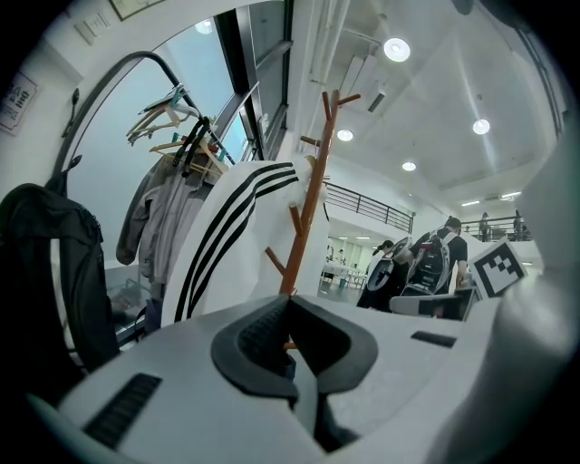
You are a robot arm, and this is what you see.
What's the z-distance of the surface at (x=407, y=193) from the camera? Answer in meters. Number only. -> 5.381
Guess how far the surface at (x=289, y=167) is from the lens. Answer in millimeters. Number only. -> 295
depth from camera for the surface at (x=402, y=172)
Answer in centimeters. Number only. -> 460.4
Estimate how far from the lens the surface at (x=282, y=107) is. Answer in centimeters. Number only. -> 285.0
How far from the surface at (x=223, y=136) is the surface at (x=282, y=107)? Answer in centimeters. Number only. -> 297.2
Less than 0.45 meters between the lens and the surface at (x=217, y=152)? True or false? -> false
